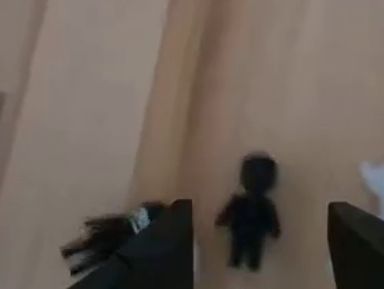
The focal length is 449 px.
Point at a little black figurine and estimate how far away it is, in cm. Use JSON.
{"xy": [250, 213], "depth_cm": 13.6}
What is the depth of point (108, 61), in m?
0.15
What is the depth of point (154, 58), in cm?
14.7
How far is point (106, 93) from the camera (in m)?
0.15
